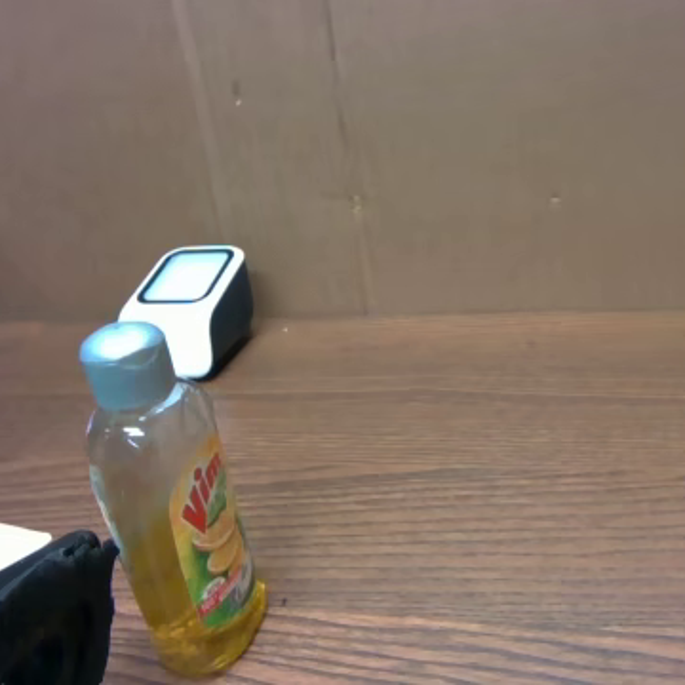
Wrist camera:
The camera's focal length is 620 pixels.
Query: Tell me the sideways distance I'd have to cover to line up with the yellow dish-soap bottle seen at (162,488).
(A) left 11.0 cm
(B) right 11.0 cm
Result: (A) left 11.0 cm
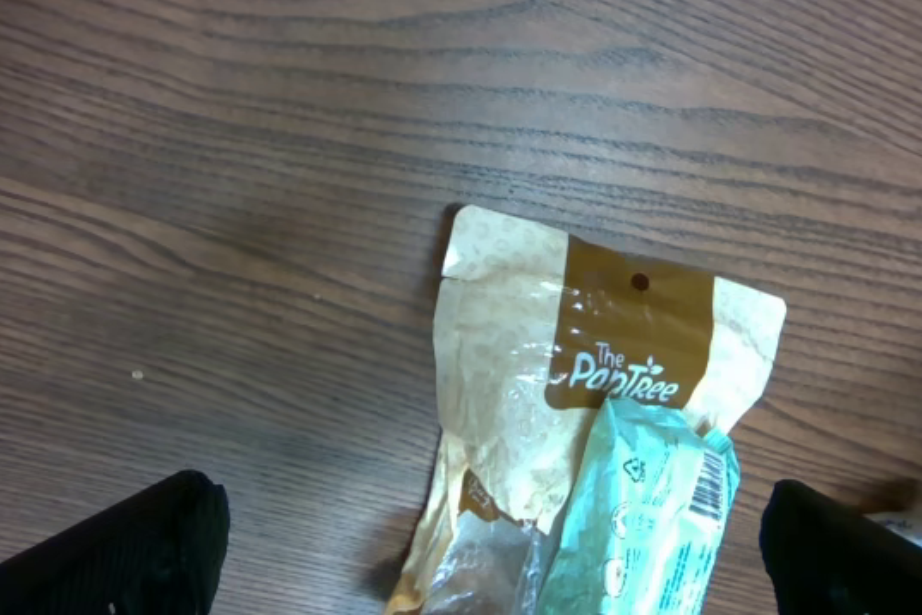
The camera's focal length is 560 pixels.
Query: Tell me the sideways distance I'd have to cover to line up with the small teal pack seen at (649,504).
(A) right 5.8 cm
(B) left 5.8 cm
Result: (A) right 5.8 cm
